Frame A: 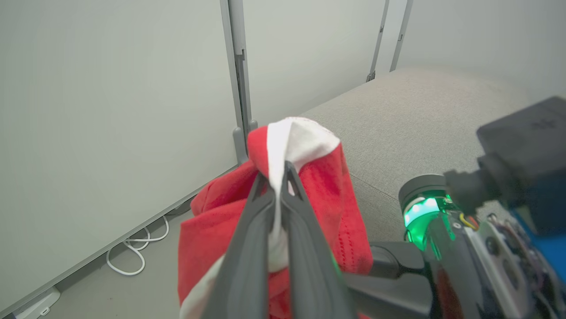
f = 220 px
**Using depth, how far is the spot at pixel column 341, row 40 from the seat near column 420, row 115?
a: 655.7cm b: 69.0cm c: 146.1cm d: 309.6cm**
b

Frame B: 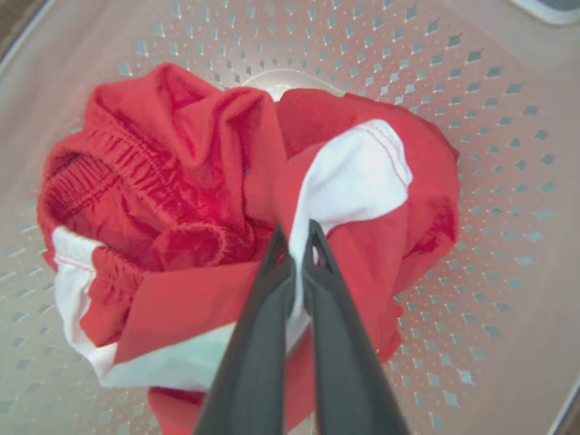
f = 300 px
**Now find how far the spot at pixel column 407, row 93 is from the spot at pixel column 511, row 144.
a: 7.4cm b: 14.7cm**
a

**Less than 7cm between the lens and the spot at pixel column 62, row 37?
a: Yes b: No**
b

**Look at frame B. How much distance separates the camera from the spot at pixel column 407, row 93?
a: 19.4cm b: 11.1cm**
a

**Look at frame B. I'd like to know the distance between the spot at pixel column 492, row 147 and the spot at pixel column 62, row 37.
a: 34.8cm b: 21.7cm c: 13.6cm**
b

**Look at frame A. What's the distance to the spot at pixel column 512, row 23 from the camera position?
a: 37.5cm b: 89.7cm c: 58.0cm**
b

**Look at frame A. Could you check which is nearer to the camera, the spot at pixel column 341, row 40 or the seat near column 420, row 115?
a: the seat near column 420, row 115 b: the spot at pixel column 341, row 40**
a

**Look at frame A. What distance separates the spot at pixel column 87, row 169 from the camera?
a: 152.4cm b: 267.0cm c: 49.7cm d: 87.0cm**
c

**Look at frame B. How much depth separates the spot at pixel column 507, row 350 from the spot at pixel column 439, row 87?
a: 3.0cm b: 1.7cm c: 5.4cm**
c

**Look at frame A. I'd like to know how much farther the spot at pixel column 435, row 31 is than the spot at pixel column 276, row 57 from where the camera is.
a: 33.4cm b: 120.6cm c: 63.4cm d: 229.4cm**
a

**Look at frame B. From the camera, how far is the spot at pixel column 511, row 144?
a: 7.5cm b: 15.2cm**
b

